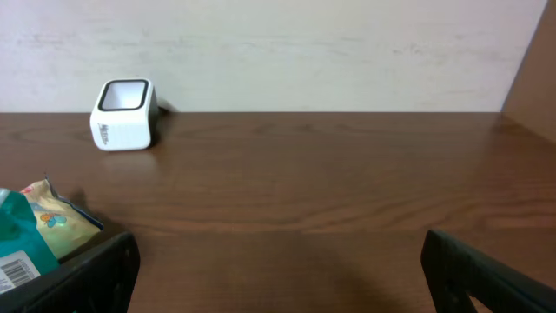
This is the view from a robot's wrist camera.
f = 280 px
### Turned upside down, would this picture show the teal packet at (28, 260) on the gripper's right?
yes

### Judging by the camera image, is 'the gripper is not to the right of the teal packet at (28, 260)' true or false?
false

